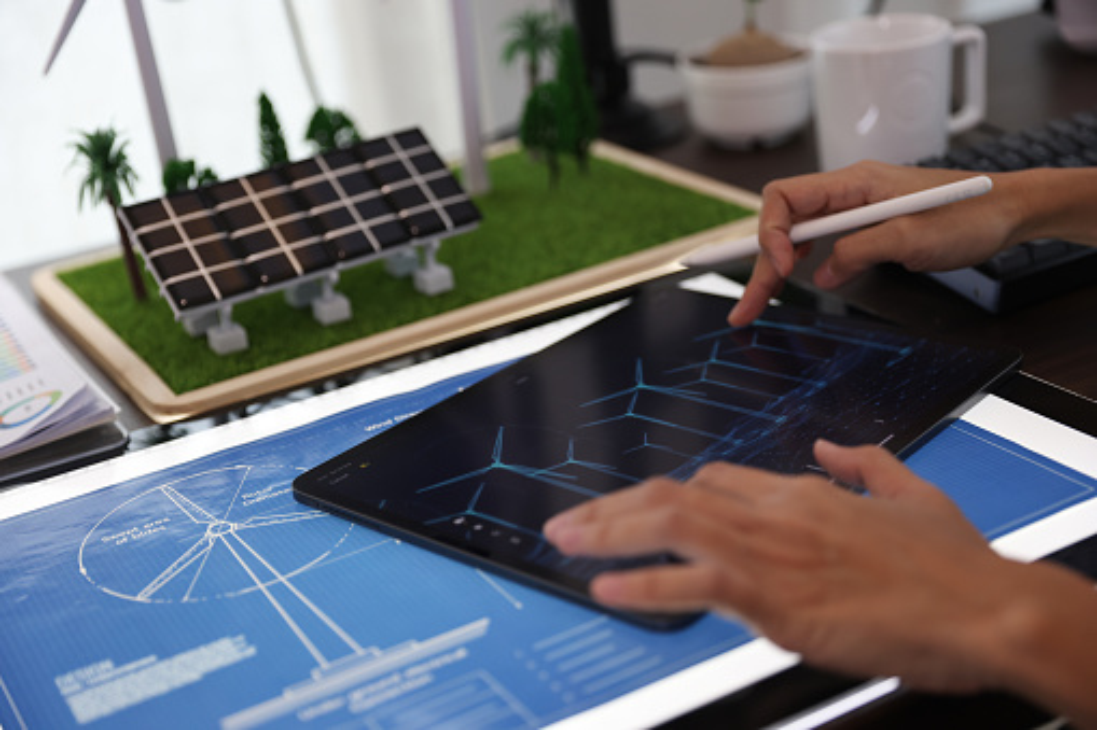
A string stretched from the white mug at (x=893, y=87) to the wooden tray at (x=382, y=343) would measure thirty-one centimetres.
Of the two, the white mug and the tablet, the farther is the white mug.
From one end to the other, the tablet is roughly thirty centimetres.
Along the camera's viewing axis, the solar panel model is ninety-two centimetres out.
